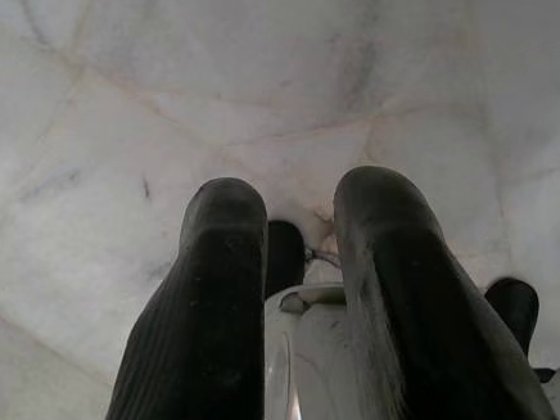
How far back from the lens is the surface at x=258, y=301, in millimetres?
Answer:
It's 78 millimetres away.
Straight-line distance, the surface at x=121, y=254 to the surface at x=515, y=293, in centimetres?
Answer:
Close to 48.8 centimetres.
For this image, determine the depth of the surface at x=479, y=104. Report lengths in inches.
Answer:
25.5 inches or so.
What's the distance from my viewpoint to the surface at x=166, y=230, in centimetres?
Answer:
That's 64.3 centimetres.
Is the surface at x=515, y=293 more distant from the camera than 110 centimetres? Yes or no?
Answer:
No.
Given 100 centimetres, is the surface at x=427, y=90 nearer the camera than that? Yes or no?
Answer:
Yes.
